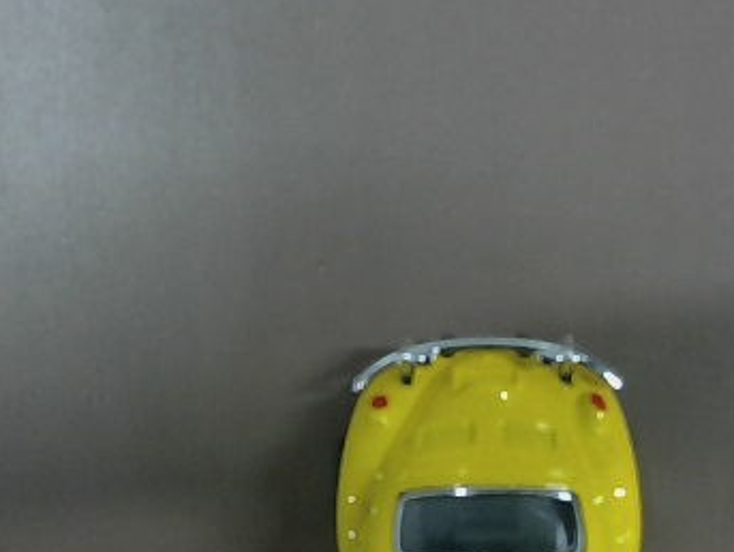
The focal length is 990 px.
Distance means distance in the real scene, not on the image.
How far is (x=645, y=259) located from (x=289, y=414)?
65mm

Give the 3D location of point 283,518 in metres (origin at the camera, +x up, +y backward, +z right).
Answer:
(-0.043, -0.172, -0.015)

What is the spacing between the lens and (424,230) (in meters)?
0.17

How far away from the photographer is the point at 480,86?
0.16 m

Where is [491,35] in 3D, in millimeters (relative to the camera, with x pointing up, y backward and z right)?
(38, -161, 20)

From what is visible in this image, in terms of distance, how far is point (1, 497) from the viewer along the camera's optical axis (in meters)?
0.18

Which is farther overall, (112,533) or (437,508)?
(112,533)

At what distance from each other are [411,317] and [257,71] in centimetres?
4.7

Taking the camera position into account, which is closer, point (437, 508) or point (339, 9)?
point (437, 508)

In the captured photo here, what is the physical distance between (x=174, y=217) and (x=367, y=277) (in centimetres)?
3.4

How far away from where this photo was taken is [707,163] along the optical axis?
0.16 meters

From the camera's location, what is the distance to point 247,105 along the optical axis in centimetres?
16.6

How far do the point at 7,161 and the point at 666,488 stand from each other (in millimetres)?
124

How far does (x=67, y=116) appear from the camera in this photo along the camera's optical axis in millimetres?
169

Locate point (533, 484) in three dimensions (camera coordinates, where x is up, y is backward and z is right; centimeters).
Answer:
(-2.9, -13.6, 2.3)

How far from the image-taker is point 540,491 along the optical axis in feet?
0.45

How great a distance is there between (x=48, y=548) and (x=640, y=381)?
109mm

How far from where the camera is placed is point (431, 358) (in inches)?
6.17

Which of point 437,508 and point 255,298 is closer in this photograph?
point 437,508

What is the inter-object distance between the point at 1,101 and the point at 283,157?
0.158 ft

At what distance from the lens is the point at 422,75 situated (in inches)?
6.39
